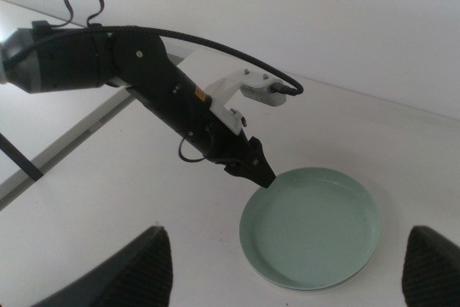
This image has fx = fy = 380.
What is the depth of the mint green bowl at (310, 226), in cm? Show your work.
Actual span ≈ 18.4 cm
Opposite edges: (254, 266), (366, 191)
Apparent span = √((366 - 254)² + (266 - 191)²) = 135 px
Distance = focal length × actual span / apparent span = 380 × 18.4 / 135 = 51.8 cm
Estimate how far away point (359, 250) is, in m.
0.486
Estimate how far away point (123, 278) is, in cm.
8.5
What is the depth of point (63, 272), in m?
0.541
